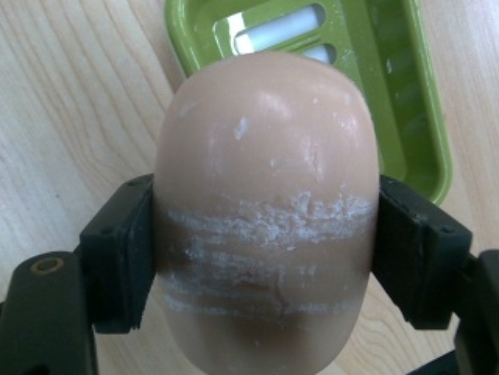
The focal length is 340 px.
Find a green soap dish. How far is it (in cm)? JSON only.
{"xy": [359, 35], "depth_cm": 15.2}
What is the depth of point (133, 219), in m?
0.074
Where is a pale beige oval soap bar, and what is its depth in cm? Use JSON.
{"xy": [267, 175], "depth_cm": 7.2}
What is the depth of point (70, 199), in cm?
15.9
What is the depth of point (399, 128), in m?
0.160
